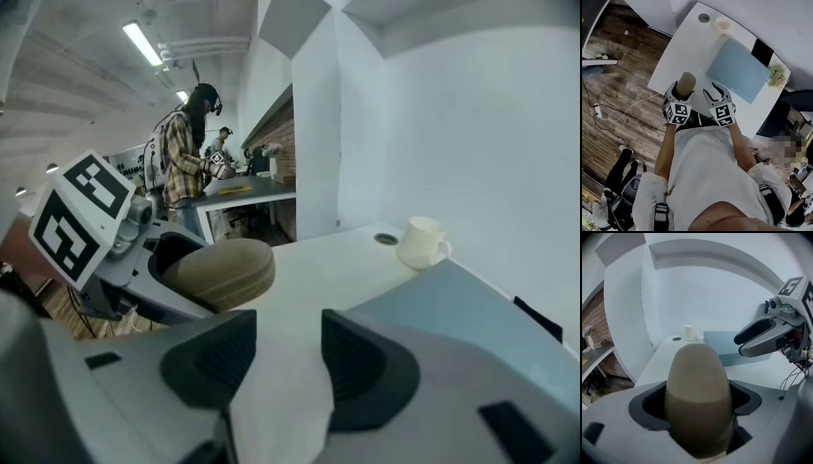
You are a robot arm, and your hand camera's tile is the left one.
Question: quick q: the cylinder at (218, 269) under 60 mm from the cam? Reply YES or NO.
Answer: NO

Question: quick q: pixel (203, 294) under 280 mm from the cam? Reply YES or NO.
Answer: YES

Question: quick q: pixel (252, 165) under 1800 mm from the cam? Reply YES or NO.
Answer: NO

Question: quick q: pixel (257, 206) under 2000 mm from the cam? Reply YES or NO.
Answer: NO

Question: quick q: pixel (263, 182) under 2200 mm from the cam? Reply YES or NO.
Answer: YES

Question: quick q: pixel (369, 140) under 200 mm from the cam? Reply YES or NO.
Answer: NO

